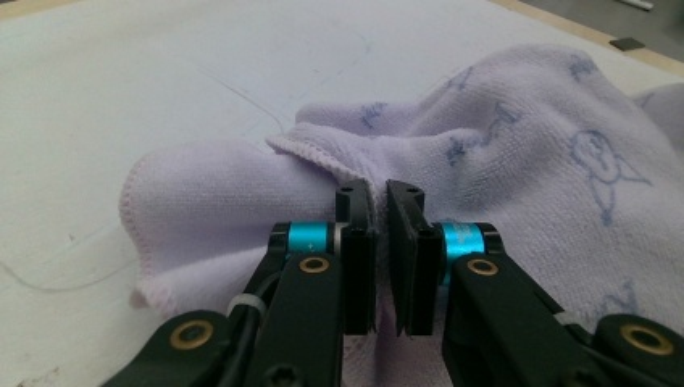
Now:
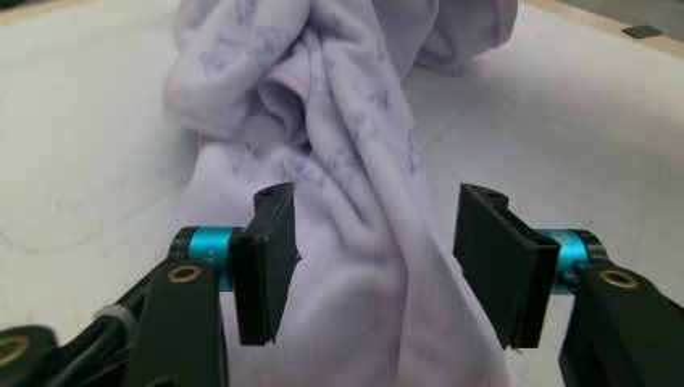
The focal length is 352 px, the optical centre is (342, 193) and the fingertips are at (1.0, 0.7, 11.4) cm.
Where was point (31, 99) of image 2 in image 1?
[25, 112]
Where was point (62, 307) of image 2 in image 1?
[93, 355]
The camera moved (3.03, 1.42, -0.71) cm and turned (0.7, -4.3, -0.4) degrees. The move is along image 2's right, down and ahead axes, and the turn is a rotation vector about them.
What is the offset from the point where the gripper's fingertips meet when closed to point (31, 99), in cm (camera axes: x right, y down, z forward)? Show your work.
In image 1: (25, 112)
Lens distortion: small
Without the rotation = (25, 112) rotated by (-0.7, 4.3, 0.4) degrees = (71, 119)
Shift in x = 71 − 31 = 40 px
Pixels from centre = 71 − 342 = -271 px
Depth = (focal length × move right − pixels from centre × move ahead) ÷ shift = (352 × 3.03 − (-271) × (-0.71)) ÷ 40 = (1066.56 − 192.41) ÷ 40 = 874.15 ÷ 40 = 21.9 cm
Right of the camera ≈ -19.6 cm
Down from the camera ≈ -5.9 cm
From the fingertips = (right, down, depth) − fingertips = (-19.6, -5.9, 21.9) − (1.0, 0.7, 11.4) = (-20.6, -6.6, 10.5) cm
Between the fingers? no
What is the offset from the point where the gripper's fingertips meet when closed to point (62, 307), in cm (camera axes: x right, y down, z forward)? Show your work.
In image 1: (93, 355)
Lens distortion: small
Without the rotation = (93, 355) rotated by (-0.7, 4.3, 0.4) degrees = (128, 351)
Shift in x = 128 − 62 = 66 px
Pixels from centre = 128 − 342 = -214 px
Depth = (focal length × move right − pixels from centre × move ahead) ÷ shift = (352 × 3.03 − (-214) × (-0.71)) ÷ 66 = (1066.56 − 151.94) ÷ 66 = 914.62 ÷ 66 = 13.9 cm
Right of the camera ≈ -11.2 cm
Down from the camera ≈ 4.6 cm
From the fingertips = (right, down, depth) − fingertips = (-11.2, 4.6, 13.9) − (1.0, 0.7, 11.4) = (-12.2, 3.9, 2.5) cm
Between the fingers? no
